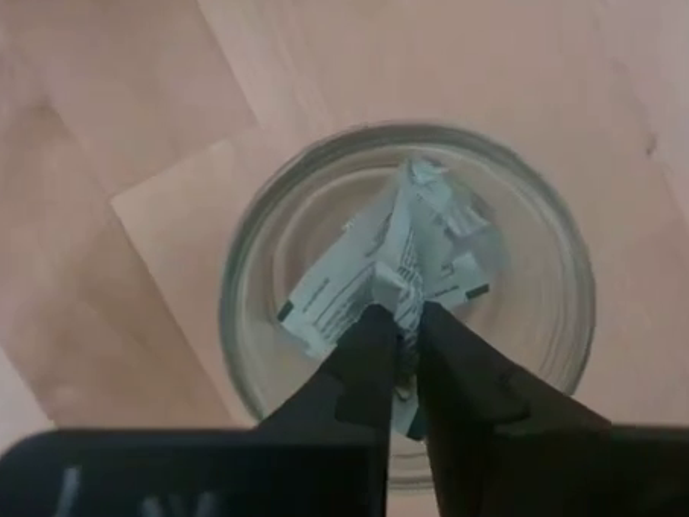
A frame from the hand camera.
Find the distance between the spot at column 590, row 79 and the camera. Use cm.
In camera coordinates, the spot at column 590, row 79 has a depth of 13.4 cm.
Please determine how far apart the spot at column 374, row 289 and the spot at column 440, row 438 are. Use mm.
The distance from the spot at column 374, row 289 to the spot at column 440, row 438 is 34 mm.
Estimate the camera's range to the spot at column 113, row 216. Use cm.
In camera coordinates, the spot at column 113, row 216 has a depth of 13.5 cm.
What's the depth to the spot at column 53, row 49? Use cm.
The spot at column 53, row 49 appears at a camera distance of 12.8 cm.
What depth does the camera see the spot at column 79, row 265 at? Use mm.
Seen from the camera, the spot at column 79, row 265 lies at a depth of 136 mm.
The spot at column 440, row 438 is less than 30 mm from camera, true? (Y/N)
N
